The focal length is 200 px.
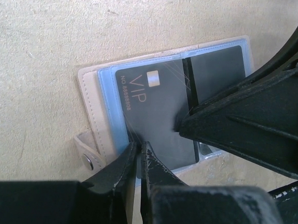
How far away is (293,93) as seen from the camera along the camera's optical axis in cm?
11.3

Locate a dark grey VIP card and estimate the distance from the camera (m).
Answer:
(153, 110), 0.158 m

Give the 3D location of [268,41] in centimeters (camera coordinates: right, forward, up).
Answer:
(12.1, 20.1, 7.1)

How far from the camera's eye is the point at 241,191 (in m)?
0.032

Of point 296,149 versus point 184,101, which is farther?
point 184,101

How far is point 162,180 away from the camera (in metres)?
0.079

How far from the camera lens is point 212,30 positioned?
0.577ft

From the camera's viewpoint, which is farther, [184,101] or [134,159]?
[184,101]

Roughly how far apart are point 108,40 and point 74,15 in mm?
27

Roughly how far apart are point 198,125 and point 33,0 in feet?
0.443

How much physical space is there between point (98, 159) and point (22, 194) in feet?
0.385

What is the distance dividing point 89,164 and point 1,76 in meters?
0.079

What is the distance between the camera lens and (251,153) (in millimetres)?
130

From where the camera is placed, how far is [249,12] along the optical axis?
189 millimetres

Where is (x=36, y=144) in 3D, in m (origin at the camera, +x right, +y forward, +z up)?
(-0.076, 0.134, -0.022)

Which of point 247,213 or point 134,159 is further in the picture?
point 134,159

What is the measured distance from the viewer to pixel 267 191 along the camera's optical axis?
221 millimetres

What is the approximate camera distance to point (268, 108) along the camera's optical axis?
120 millimetres
